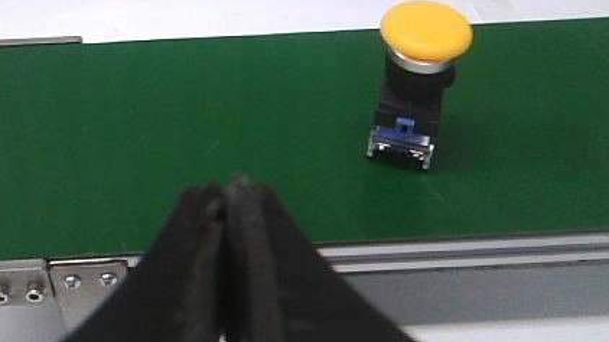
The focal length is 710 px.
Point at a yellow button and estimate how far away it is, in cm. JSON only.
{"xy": [426, 29], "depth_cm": 30.7}
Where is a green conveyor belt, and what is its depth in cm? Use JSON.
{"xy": [61, 150], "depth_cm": 35.4}
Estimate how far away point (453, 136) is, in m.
0.35
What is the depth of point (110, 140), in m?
0.36
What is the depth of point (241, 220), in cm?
10.1
